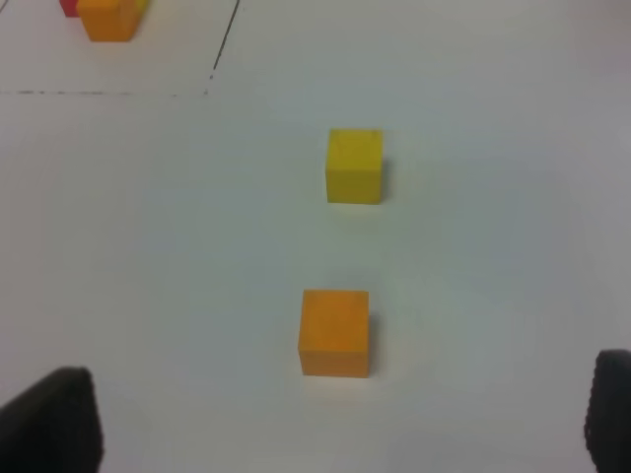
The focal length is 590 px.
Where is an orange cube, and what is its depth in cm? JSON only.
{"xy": [335, 331], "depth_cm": 35.0}
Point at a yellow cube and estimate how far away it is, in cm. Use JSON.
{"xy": [356, 165], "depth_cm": 42.3}
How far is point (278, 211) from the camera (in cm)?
45.2
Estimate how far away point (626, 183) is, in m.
0.44
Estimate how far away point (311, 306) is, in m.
0.36
